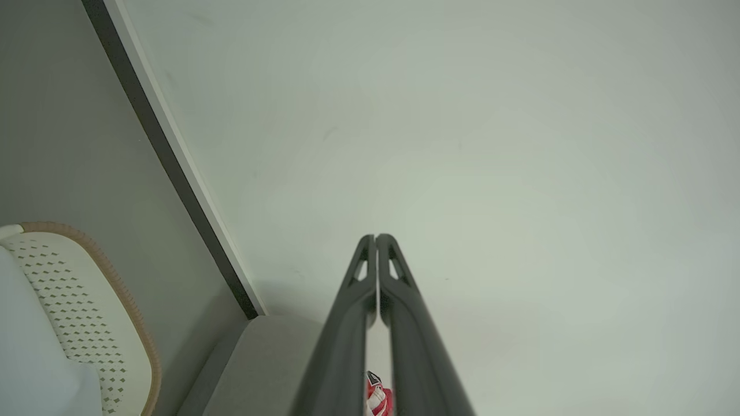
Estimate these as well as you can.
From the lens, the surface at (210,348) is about 70.4 centimeters away.
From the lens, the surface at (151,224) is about 56.4 centimeters away.
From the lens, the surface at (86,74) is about 44.4 centimeters away.
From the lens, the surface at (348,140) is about 54.5 centimeters away.
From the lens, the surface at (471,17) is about 42.5 centimeters away.
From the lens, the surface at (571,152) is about 53.0 centimeters away.
